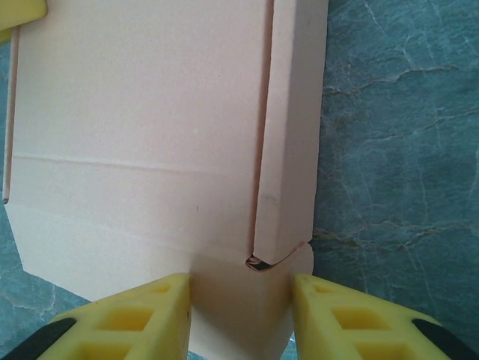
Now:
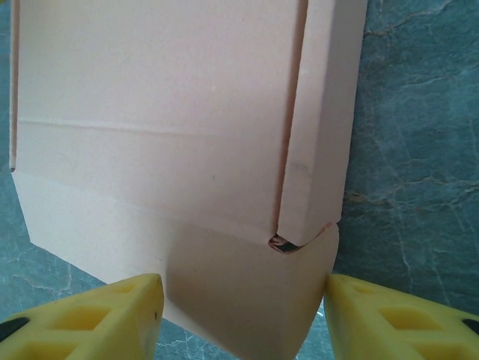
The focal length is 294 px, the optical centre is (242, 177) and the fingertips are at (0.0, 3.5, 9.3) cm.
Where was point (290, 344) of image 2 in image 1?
out of view
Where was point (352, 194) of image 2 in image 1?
[322, 232]
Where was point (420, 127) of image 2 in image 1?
[380, 177]
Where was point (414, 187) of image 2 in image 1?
[375, 229]
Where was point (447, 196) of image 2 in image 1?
[402, 238]
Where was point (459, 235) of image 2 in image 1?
[412, 272]
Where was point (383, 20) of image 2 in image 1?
[350, 82]
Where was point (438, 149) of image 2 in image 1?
[395, 197]
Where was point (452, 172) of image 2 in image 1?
[406, 217]
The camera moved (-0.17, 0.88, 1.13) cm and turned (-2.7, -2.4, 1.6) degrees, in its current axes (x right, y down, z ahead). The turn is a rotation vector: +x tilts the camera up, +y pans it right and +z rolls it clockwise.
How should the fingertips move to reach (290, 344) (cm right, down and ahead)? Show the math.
Same point in image 1: out of view, so can't triangulate
Depth by eye ≈ 8.2 cm
Right of the camera = (x − centre x) × depth ÷ focal length = (290 − 242) × 8.2 ÷ 294 = 1.3 cm
Down from the camera = (y − centre y) × depth ÷ focal length = (344 − 177) × 8.2 ÷ 294 = 4.7 cm
From the fingertips = (right, down, depth) − fingertips = (1.3, 4.7, 8.2) − (0.0, 3.5, 9.3) = (1.3, 1.2, -1.1) cm
Is that point where the fingertips would close? yes
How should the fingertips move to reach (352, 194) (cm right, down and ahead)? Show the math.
Same point in image 1: (322, 232)
Lens distortion: small
With the camera's turn undone = (322, 232) rotated by (2.7, 2.4, -1.6) degrees = (336, 216)
Shift in y = 216 − 194 = 22 px
Pixels from centre = 216 − 177 = 39 px
Depth = (focal length × move down − pixels from centre × move ahead) ÷ shift = (294 × 0.88 − 39 × 1.13) ÷ 22 = (258.72 − 44.07) ÷ 22 = 214.65 ÷ 22 = 9.8 cm
Right of the camera = (x − centre x) × depth ÷ focal length = (352 − 242) × 9.8 ÷ 294 = 3.7 cm
Down from the camera = (y − centre y) × depth ÷ focal length = (194 − 177) × 9.8 ÷ 294 = 0.6 cm
From the fingertips = (right, down, depth) − fingertips = (3.7, 0.6, 9.8) − (0.0, 3.5, 9.3) = (3.7, -2.9, 0.5) cm
Is that point where the fingertips would close? no
